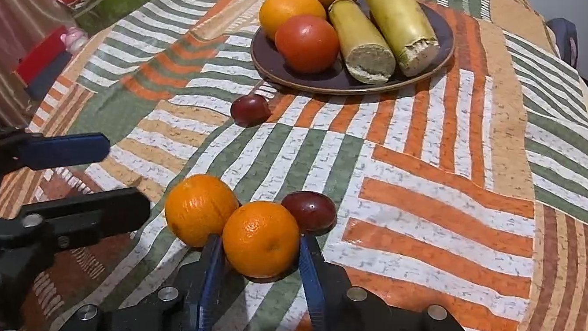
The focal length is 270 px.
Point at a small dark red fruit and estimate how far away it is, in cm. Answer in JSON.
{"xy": [314, 212], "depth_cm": 12.3}
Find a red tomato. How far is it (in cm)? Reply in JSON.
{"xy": [309, 46], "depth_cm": 17.8}
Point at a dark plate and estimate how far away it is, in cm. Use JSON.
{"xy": [270, 65], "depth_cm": 22.1}
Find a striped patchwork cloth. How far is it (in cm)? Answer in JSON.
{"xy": [468, 182], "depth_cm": 12.1}
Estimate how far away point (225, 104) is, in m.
0.208
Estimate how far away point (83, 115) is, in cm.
23.9
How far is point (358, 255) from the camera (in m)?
0.116
